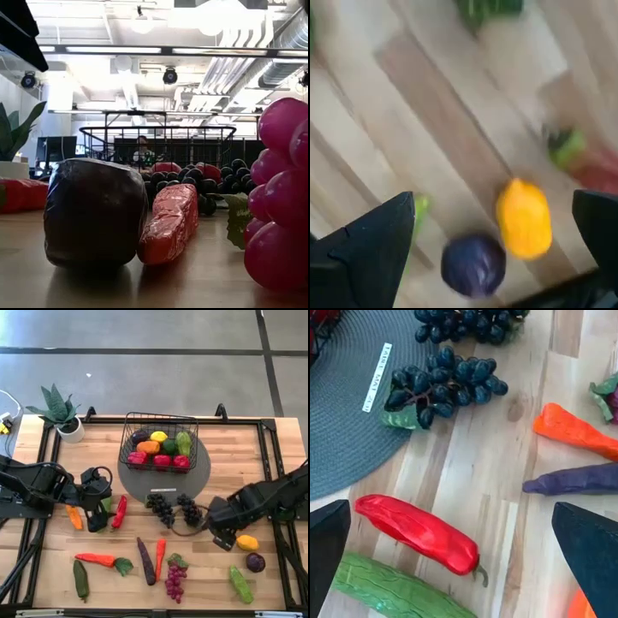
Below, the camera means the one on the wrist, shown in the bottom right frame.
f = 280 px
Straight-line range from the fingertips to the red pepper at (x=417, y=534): 15.2cm.
